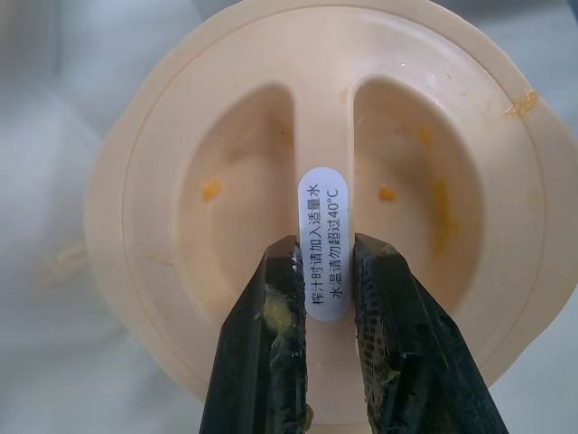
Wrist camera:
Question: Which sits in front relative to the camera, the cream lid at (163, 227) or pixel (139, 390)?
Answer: The cream lid at (163, 227).

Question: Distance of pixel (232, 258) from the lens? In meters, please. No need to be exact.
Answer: 0.12 meters.

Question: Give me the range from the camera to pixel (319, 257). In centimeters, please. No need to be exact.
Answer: 9 centimeters.

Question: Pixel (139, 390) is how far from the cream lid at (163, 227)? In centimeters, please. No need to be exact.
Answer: 14 centimeters.

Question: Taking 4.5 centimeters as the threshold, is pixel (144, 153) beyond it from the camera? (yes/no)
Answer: Yes.

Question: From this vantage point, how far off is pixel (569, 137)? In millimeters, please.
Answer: 95 millimeters.

